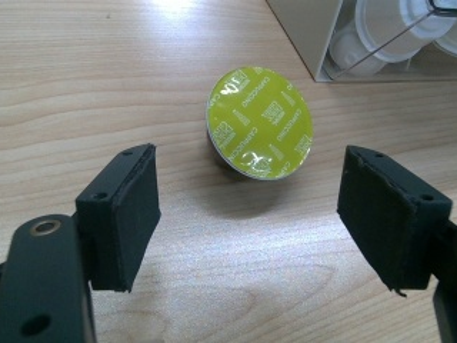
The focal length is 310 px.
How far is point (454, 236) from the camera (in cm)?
6.9
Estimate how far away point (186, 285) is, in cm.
12.7
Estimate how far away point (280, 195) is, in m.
0.160
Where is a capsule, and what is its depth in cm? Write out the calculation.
Pixel: (259, 123)
Opposite edges: (259, 67), (259, 179)
Apparent size = 179 - 67 = 112 px
Physical size: about 5.3 cm
Distance from the camera = focal length * physical size / apparent size = 310 * 5.3 / 112 = 14.7 cm
